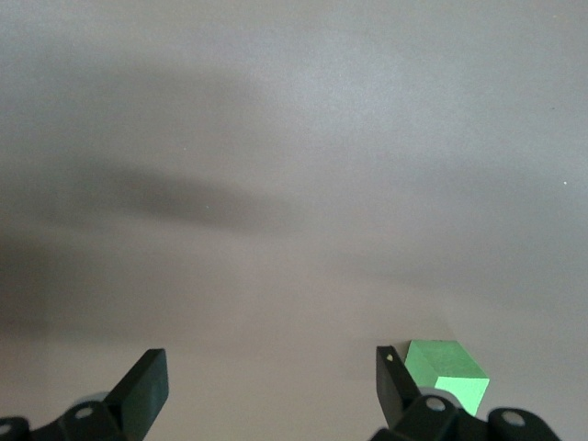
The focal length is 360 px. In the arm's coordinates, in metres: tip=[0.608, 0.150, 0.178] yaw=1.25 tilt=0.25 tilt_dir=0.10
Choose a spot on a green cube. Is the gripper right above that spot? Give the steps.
Green cube: at (446, 372)
Going straight down, the gripper lands at: (262, 220)
Offset right in the picture ≈ 0.181 m
Offset up in the picture ≈ -0.158 m
Picture right, in the arm's axes = (cos(yaw), sin(yaw)) = (cos(1.25), sin(1.25)) = (0.315, 0.949)
Picture up, in the arm's axes = (-sin(yaw), cos(yaw)) = (-0.949, 0.315)
Move = offset right · picture right + offset up · picture up = 0.181 · (0.315, 0.949) + (-0.158) · (-0.949, 0.315) = (0.207, 0.122) m
Target = tip + move = (0.608, 0.150) + (0.207, 0.122) = (0.815, 0.272) m
Distance to move = √(0.207² + 0.122²) = 0.240 m
Lined up (within 0.02 m)? 0.240 ≥ 0.02, so no
